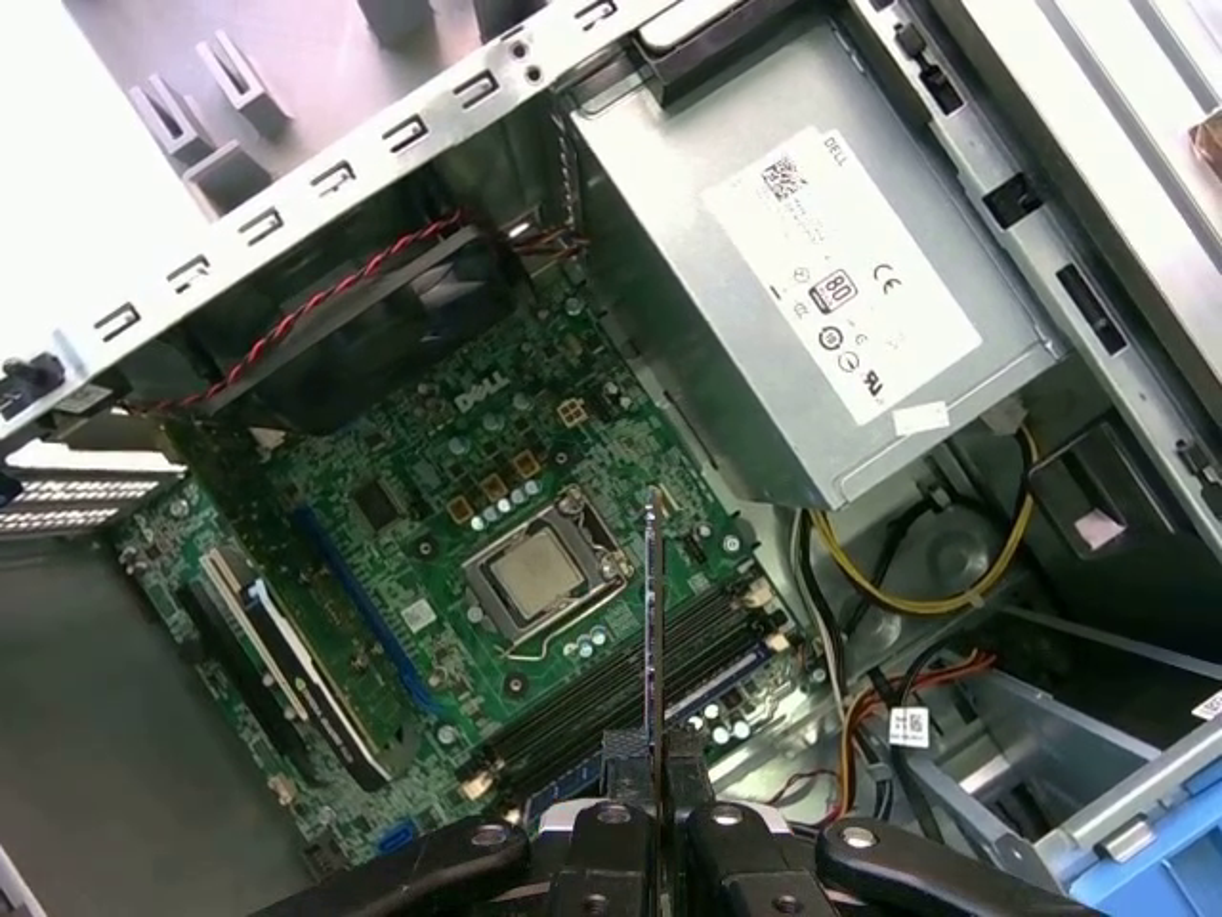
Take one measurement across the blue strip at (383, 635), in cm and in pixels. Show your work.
Actual size ~ 11.2 cm
Endpoints: (298, 507), (434, 712)
Size in pixels = sqrt((434 - 298)**2 + (712 - 507)**2) = 246 px
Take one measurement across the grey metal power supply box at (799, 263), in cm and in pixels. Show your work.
Actual size ~ 11.8 cm
Endpoints: (691, 99), (924, 451)
Size in pixels = sqrt((924 - 691)**2 + (451 - 99)**2) = 422 px
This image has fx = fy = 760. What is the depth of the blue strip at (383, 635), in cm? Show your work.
Distance = focal length * actual size / size in pixels = 760 * 11.2 / 246 = 34.6 cm
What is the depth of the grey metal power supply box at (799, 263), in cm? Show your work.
Distance = focal length * actual size / size in pixels = 760 * 11.8 / 422 = 21.3 cm
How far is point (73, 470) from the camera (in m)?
0.274
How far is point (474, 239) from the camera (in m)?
0.211
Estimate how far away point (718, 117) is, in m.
0.212
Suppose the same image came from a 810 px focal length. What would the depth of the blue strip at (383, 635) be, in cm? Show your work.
Distance = focal length * actual size / size in pixels = 810 * 11.2 / 246 = 36.9 cm
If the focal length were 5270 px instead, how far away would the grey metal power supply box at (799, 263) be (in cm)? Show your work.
Distance = focal length * actual size / size in pixels = 5270 * 11.8 / 422 = 147.4 cm
